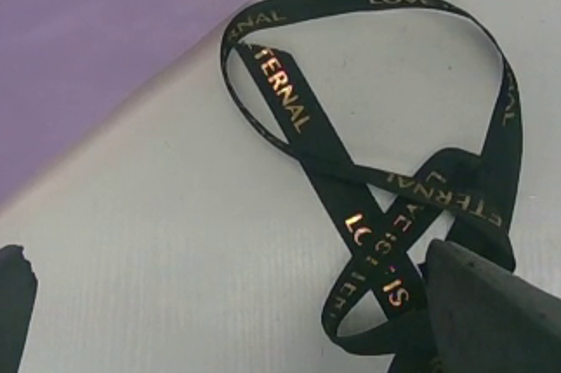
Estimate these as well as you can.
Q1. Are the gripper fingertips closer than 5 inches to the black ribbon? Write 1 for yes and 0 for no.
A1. 0

